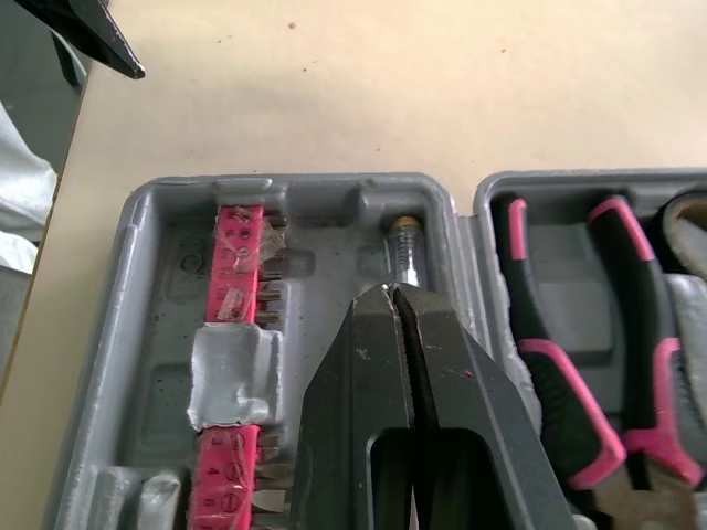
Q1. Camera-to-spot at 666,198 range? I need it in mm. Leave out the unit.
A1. 166

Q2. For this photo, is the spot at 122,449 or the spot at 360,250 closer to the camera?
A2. spot at 122,449

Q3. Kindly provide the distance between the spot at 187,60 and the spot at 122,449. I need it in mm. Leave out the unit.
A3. 190

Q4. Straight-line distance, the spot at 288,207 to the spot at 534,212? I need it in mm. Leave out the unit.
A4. 95

